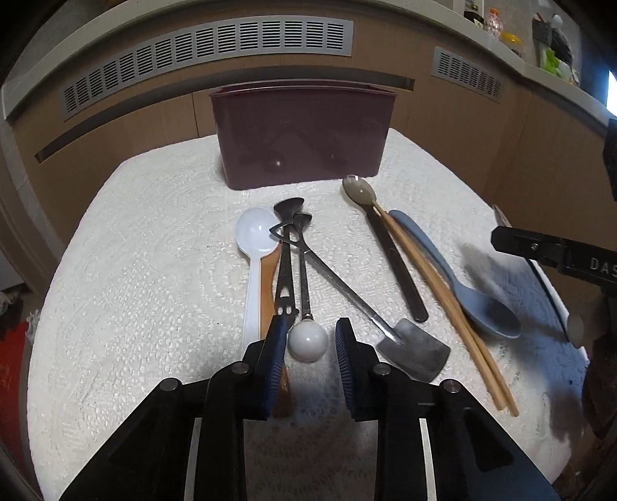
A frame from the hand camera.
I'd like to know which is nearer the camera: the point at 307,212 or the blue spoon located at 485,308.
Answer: blue spoon located at 485,308
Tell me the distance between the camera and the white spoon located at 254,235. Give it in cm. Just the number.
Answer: 17
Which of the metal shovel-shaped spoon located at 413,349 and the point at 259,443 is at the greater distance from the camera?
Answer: metal shovel-shaped spoon located at 413,349
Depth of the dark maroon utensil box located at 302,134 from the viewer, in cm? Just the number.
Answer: 21
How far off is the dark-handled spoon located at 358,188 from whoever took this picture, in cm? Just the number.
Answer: 22
